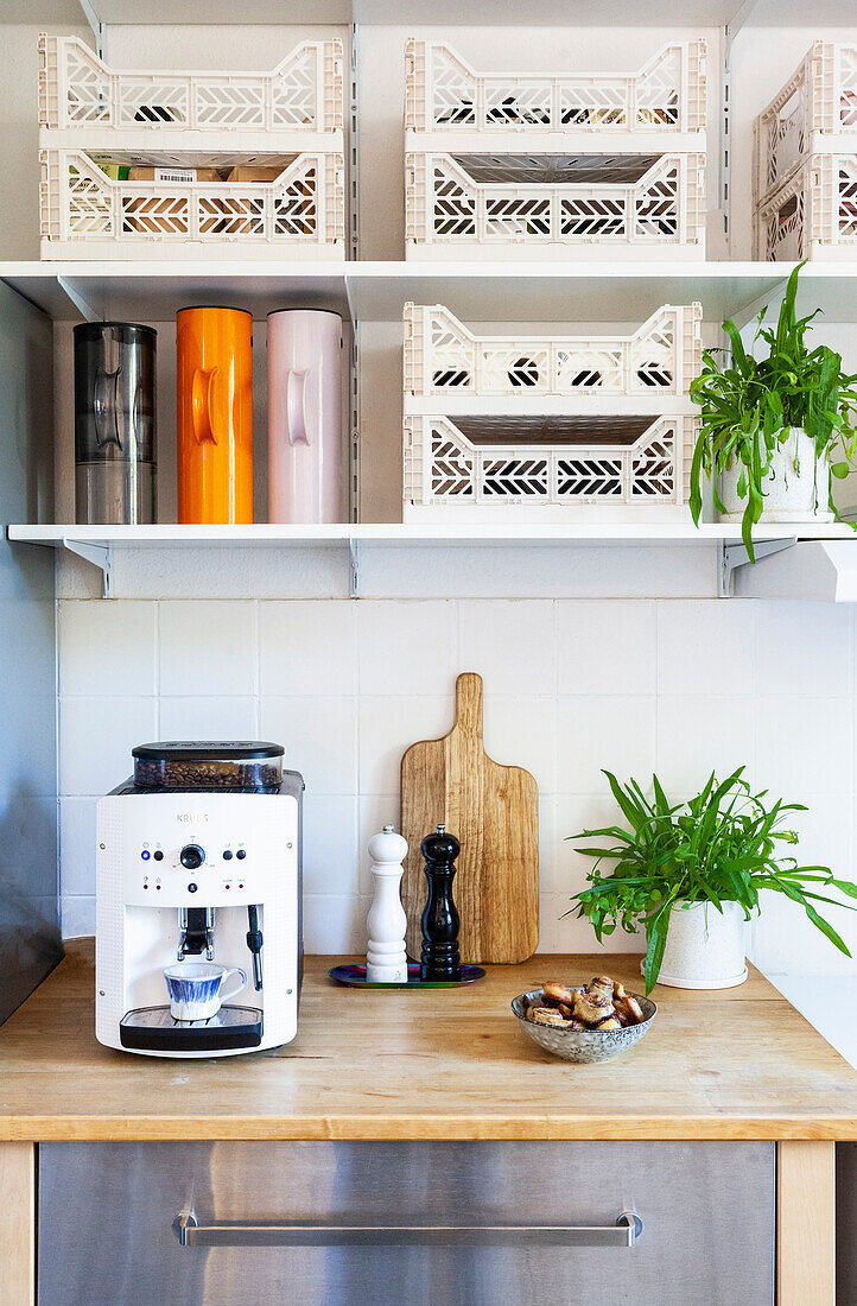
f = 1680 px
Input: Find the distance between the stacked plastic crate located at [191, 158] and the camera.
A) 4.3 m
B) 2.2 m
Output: B) 2.2 m
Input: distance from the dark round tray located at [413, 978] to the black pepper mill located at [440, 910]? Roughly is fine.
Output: 0.1 m.
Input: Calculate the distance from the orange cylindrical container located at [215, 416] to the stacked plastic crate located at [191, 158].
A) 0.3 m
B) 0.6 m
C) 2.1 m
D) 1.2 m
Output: A) 0.3 m
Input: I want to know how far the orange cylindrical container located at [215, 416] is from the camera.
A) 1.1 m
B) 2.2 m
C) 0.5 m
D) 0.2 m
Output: B) 2.2 m
